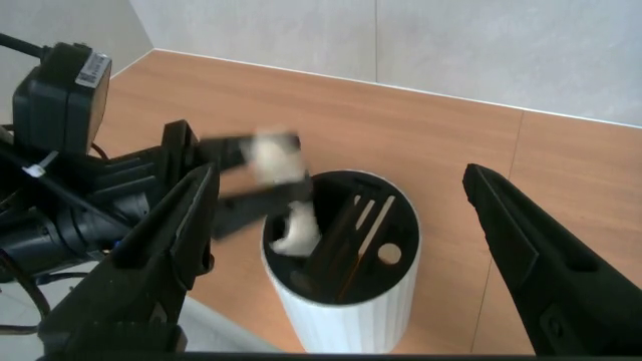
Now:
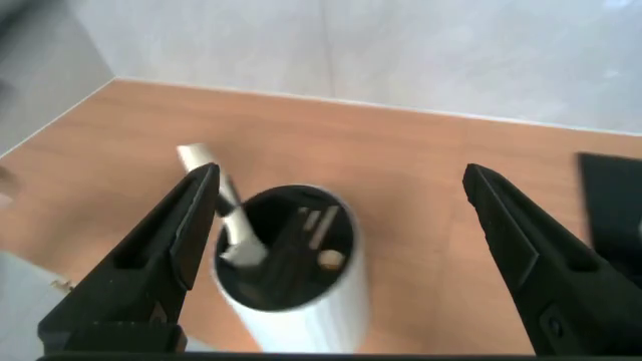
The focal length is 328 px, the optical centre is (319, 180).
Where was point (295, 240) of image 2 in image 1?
[349, 230]
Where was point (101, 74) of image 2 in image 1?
[141, 45]
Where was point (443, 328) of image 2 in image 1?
[489, 333]
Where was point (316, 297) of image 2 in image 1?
[372, 292]
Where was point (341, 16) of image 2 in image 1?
out of view
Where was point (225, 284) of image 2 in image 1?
[276, 272]
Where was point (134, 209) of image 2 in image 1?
hidden
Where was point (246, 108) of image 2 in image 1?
[285, 88]
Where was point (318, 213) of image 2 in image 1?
[373, 202]
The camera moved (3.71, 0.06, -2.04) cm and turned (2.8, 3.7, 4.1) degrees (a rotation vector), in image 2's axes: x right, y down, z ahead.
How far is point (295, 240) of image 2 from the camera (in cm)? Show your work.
Match in image 1: (349, 230)
Lens distortion: small
With the camera's turn undone = (349, 230) rotated by (-2.8, -3.7, -4.1) degrees = (332, 245)
Parallax in x = 332 - 295 = 37 px
Pixels from centre = 332 - 319 = 13 px
Depth = (focal length * move right - pixels from centre * move ahead) / parallax = (328 * 3.71 - 13 * (-2.04)) / 37 = (1216.88 - (-26.52)) / 37 = 1243.4 / 37 = 33.6 cm
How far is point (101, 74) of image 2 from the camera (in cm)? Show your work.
Match in image 1: (141, 45)
Lens distortion: small
With the camera's turn undone = (141, 45) rotated by (-2.8, -3.7, -4.1) degrees = (107, 73)
Parallax in x = 107 - 101 = 6 px, too small to triangulate
Estimated depth ~ 102.0 cm
